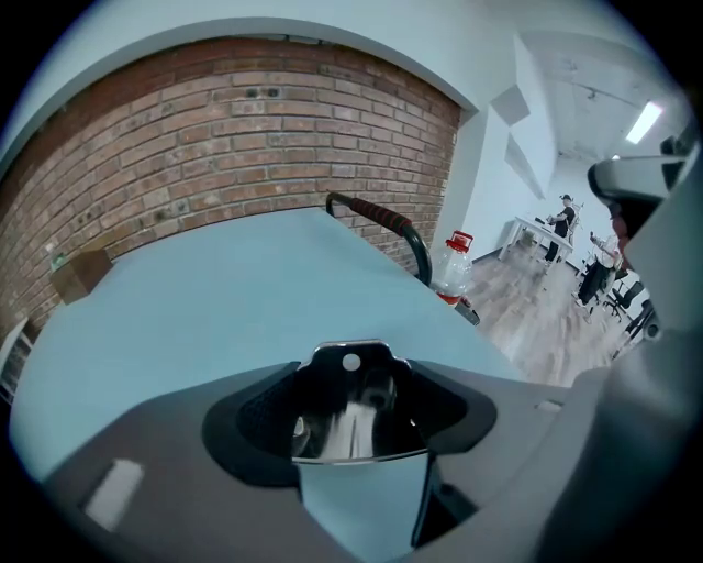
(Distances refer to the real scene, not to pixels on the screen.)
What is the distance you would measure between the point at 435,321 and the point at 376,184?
0.730 metres

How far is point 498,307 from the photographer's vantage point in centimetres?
129.5

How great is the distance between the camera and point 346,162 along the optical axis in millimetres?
600

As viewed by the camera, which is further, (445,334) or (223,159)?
(223,159)

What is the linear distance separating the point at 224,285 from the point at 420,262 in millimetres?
347

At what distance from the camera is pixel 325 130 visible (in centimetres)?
48.9

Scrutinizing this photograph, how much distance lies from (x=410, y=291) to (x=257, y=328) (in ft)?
0.751

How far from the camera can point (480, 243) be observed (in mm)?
1709

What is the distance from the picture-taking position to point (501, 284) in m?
1.615

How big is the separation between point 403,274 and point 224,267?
0.350 m

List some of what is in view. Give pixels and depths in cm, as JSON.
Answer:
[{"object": "tabletop", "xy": [221, 287], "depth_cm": 24.1}]

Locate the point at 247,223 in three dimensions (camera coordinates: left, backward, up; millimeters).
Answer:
(340, -478, 190)

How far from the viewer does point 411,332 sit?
19.8 centimetres

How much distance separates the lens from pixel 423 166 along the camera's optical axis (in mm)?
775

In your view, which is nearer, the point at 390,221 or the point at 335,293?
the point at 335,293

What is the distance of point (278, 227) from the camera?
1.495 ft

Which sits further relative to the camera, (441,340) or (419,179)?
(419,179)

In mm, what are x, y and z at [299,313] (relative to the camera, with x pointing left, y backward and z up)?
(69, -213, -44)
